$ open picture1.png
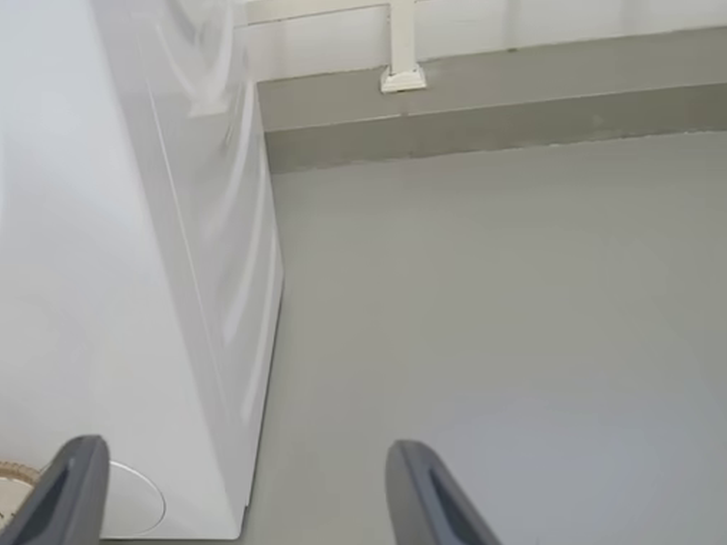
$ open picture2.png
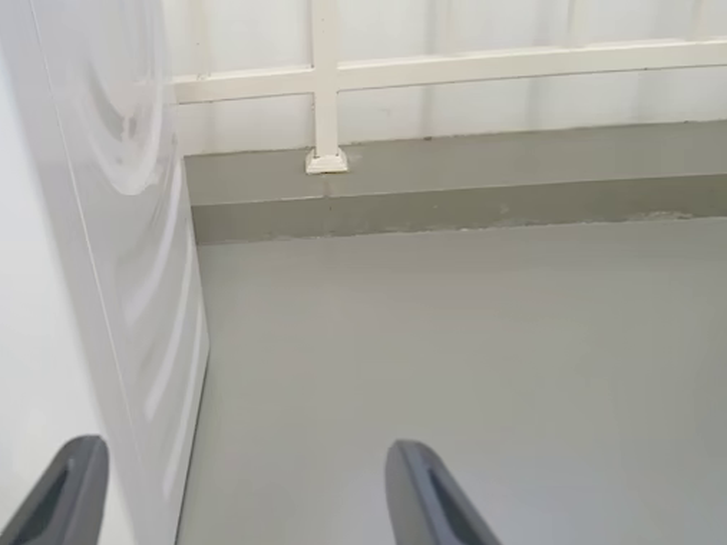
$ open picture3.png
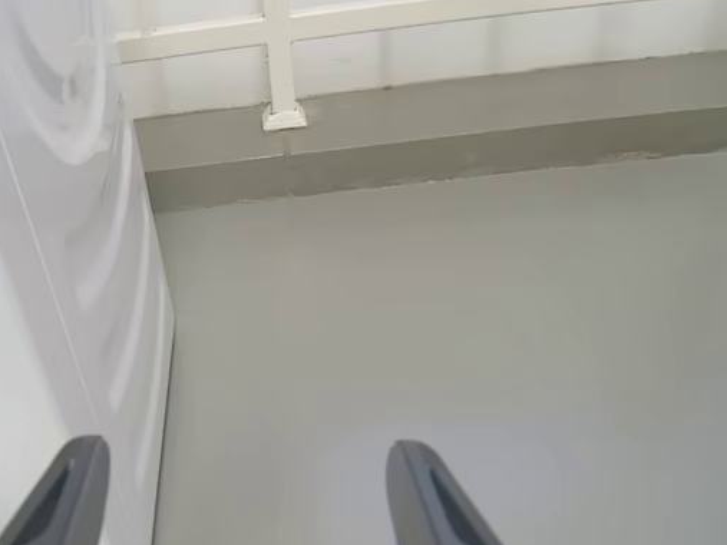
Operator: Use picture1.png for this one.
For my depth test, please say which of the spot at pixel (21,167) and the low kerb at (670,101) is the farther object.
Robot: The low kerb at (670,101)
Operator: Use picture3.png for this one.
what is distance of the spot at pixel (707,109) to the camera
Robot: About 1150 millimetres
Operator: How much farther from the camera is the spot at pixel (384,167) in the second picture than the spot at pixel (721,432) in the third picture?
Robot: 557 millimetres
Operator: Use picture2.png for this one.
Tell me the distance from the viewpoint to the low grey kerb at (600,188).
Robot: About 1175 millimetres
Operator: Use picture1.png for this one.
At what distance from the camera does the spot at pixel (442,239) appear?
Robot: About 955 millimetres
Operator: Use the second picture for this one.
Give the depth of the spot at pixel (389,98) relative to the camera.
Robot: About 1300 millimetres
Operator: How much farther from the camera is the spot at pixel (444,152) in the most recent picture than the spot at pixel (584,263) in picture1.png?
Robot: 240 millimetres
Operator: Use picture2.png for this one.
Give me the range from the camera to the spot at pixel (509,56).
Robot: About 1163 millimetres
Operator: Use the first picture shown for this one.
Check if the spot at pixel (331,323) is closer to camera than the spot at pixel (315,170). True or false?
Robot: True
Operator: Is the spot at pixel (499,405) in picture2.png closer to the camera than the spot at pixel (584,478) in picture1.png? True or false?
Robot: False
